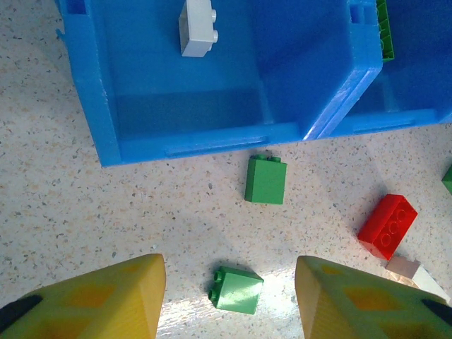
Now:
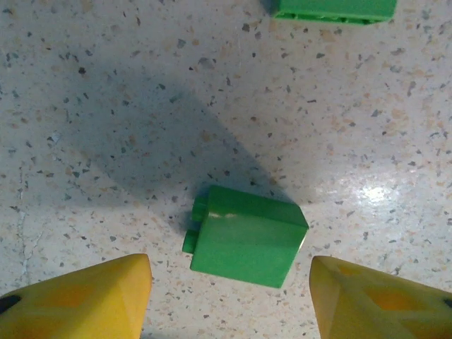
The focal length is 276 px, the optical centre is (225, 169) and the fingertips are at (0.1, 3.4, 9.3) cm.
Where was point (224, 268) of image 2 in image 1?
[230, 305]
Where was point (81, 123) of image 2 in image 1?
[168, 239]
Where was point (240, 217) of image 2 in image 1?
[238, 275]
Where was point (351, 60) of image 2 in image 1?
[270, 214]
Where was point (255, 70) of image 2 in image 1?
[239, 218]
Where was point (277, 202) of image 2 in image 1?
[248, 272]
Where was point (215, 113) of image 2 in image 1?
[224, 234]
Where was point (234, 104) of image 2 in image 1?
[231, 230]
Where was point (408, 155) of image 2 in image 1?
[294, 248]
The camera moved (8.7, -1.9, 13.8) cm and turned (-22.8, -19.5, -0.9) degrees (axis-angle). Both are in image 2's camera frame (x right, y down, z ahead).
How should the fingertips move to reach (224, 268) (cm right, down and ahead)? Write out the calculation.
In image 1: (230, 305)
Lens distortion: small
With the camera's turn undone = (230, 305) rotated by (22.8, 19.5, 0.9) degrees = (322, 190)
Shift in x = 322 - 224 = 98 px
Pixels from centre = 322 - 225 = 97 px
Depth = (focal length * move right - pixels from centre * move ahead) / shift = (276 * 8.7 - 97 * 13.8) / 98 = (2401.2 - 1338.6) / 98 = 1062.6 / 98 = 10.8 cm
Right of the camera = (x - centre x) * depth / focal length = (224 - 225) * 10.8 / 276 = 0.0 cm
Down from the camera = (y - centre y) * depth / focal length = (268 - 169) * 10.8 / 276 = 3.9 cm
Offset = (right, down, depth) - fingertips = (0.0, 3.9, 10.8) - (0.1, 3.4, 9.3) = (-0.1, 0.5, 1.5) cm
Between the fingers? maybe
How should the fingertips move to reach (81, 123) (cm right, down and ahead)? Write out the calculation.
In image 1: (168, 239)
Lens distortion: small
With the camera's turn undone = (168, 239) rotated by (22.8, 19.5, 0.9) degrees = (264, 126)
Shift in x = 264 - 81 = 183 px
Pixels from centre = 264 - 225 = 39 px
Depth = (focal length * move right - pixels from centre * move ahead) / shift = (276 * 8.7 - 39 * 13.8) / 183 = (2401.2 - 538.2) / 183 = 1863 / 183 = 10.2 cm
Right of the camera = (x - centre x) * depth / focal length = (81 - 225) * 10.2 / 276 = -5.3 cm
Down from the camera = (y - centre y) * depth / focal length = (123 - 169) * 10.2 / 276 = -1.7 cm
Offset = (right, down, depth) - fingertips = (-5.3, -1.7, 10.2) - (0.1, 3.4, 9.3) = (-5.4, -5.1, 0.9) cm
Between the fingers? no
